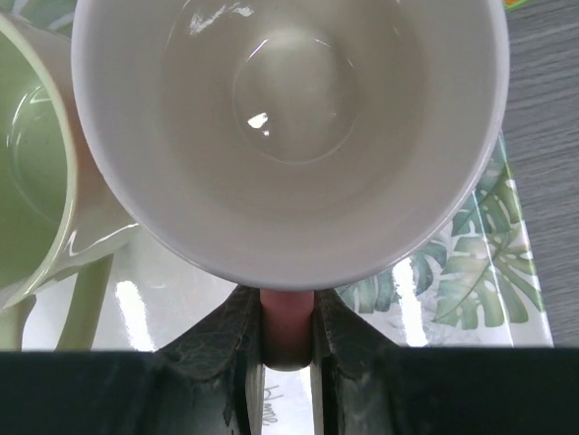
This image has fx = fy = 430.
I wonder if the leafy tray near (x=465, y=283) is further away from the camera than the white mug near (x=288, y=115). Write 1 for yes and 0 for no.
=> 1
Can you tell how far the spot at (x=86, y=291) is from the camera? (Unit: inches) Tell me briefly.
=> The depth of the spot at (x=86, y=291) is 6.7 inches.
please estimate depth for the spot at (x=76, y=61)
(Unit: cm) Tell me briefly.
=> The depth of the spot at (x=76, y=61) is 8.2 centimeters.
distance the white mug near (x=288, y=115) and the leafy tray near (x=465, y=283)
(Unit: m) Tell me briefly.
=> From the white mug near (x=288, y=115) to the leafy tray near (x=465, y=283) it is 0.121 meters.
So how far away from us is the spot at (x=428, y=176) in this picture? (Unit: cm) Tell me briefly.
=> The range from the camera to the spot at (x=428, y=176) is 8.9 centimeters.
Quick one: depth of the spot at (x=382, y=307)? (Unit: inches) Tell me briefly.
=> Along the camera's viewing axis, the spot at (x=382, y=307) is 7.8 inches out.
